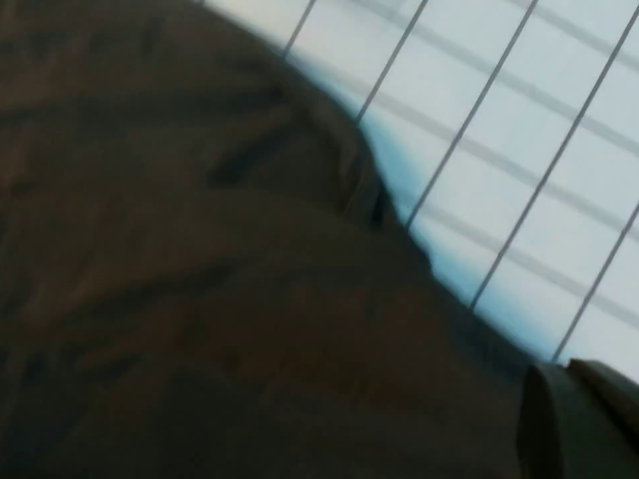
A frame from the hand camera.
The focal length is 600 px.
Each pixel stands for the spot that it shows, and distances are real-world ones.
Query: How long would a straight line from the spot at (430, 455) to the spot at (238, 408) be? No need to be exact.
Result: 0.09 m
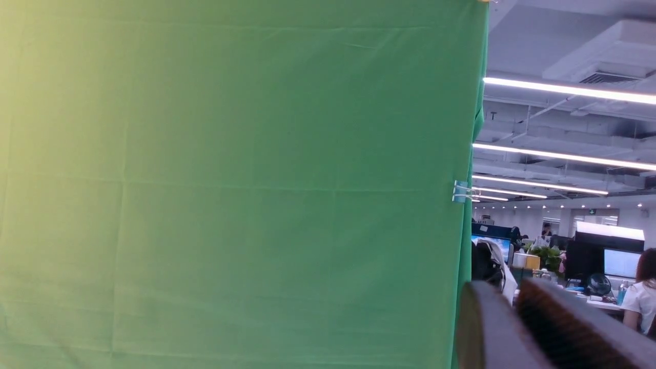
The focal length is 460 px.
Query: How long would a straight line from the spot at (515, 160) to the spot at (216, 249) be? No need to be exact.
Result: 5.99 m
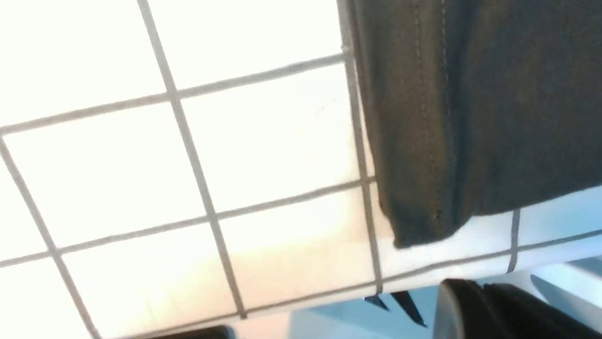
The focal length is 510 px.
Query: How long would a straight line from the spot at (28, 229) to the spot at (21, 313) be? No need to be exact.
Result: 0.03 m
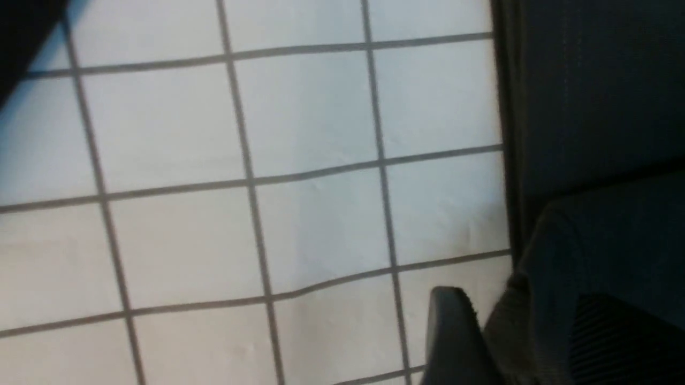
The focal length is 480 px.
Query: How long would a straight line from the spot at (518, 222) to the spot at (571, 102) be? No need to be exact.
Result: 0.05 m
